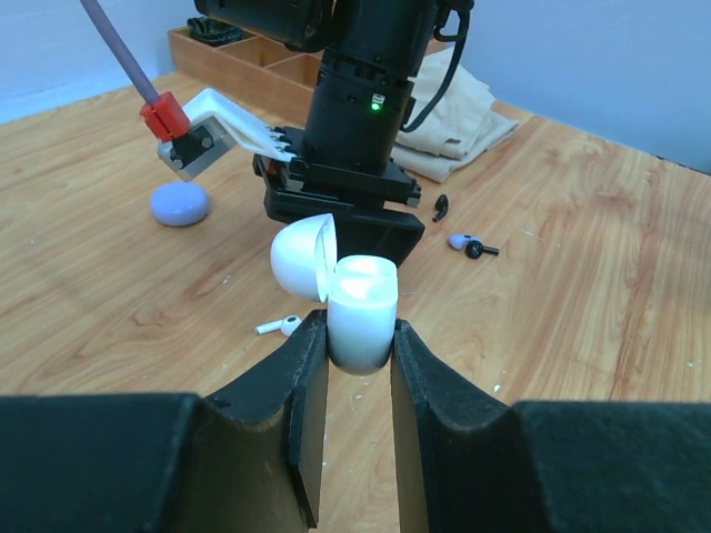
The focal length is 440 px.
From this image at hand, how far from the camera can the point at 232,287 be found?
33.9 cm

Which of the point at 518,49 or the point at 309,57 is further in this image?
the point at 518,49

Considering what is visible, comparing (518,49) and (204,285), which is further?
(518,49)

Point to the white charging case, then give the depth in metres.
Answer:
[362, 300], 0.118 metres

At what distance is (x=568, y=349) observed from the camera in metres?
0.331

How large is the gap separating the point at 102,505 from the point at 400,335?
0.318ft

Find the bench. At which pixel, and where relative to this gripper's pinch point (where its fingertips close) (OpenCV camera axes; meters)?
(600, 278), offset (0.219, -0.011, 0.245)

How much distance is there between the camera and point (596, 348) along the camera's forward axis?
1.098ft

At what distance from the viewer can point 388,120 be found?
25.0 cm

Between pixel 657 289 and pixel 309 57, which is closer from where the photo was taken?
pixel 657 289

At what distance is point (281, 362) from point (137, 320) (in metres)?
0.252

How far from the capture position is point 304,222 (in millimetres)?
130

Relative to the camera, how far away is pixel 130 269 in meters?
0.339

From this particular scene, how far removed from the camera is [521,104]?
735mm

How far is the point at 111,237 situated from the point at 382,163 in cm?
24.6

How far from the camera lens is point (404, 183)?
0.265 m

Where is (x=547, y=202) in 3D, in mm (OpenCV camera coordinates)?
(203, -75, 476)

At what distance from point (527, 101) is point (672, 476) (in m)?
0.802

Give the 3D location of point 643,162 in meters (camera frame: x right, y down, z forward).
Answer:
(0.376, -0.144, 0.573)
